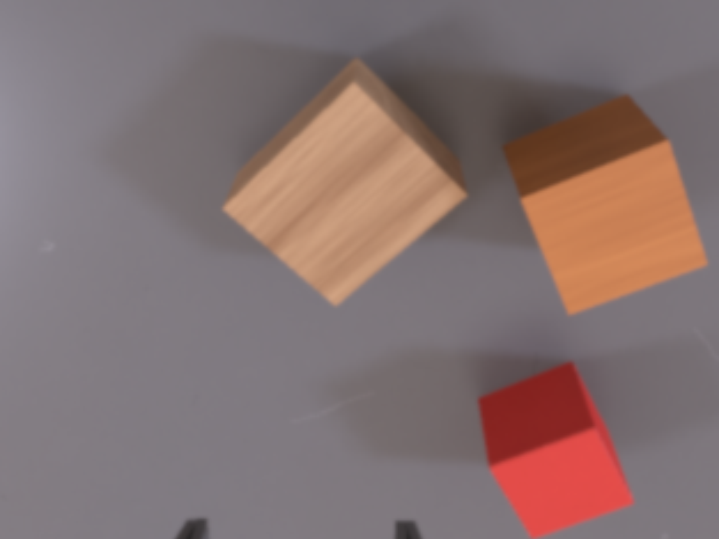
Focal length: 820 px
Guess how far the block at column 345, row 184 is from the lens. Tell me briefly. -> From the lens, the block at column 345, row 184 is about 21.3 cm away.
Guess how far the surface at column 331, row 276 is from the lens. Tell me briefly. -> From the lens, the surface at column 331, row 276 is about 22.6 cm away.
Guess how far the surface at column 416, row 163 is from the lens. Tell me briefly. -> From the lens, the surface at column 416, row 163 is about 20.9 cm away.
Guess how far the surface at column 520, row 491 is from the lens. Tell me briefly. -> From the lens, the surface at column 520, row 491 is about 25.1 cm away.
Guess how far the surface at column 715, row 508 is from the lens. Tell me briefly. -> From the lens, the surface at column 715, row 508 is about 29.8 cm away.
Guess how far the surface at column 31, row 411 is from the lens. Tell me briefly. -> From the lens, the surface at column 31, row 411 is about 28.5 cm away.
